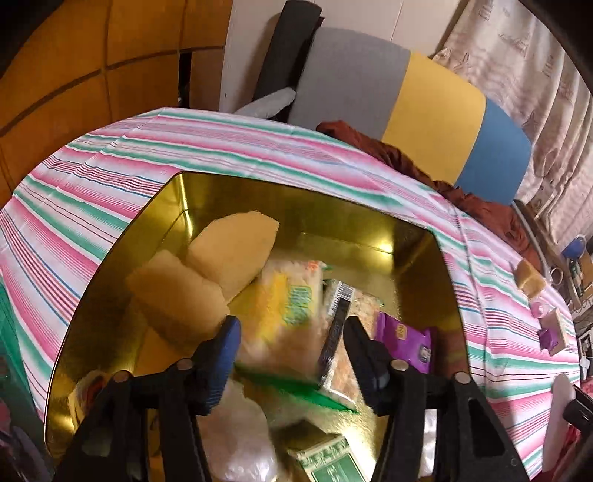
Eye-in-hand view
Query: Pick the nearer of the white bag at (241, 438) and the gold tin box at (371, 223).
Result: white bag
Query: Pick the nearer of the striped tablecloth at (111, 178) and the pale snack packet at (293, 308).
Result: pale snack packet
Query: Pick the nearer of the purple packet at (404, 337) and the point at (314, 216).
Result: purple packet at (404, 337)
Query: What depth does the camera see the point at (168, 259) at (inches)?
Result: 5
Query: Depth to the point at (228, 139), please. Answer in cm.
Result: 34
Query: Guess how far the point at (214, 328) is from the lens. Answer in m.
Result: 0.11
